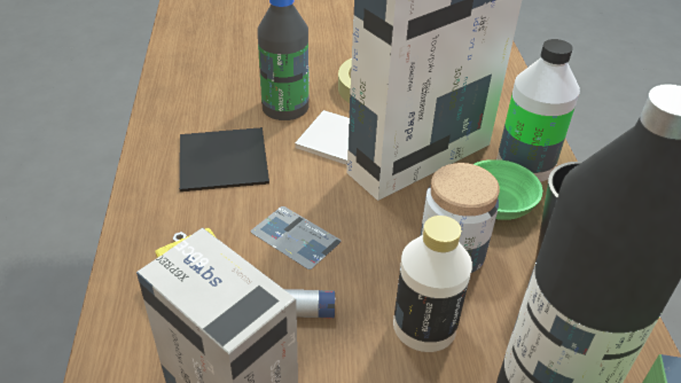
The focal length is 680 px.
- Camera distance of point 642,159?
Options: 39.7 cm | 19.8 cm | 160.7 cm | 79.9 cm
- 39.7 cm
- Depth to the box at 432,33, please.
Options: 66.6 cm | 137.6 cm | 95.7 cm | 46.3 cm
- 66.6 cm
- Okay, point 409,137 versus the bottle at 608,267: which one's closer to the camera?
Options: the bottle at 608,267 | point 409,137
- the bottle at 608,267
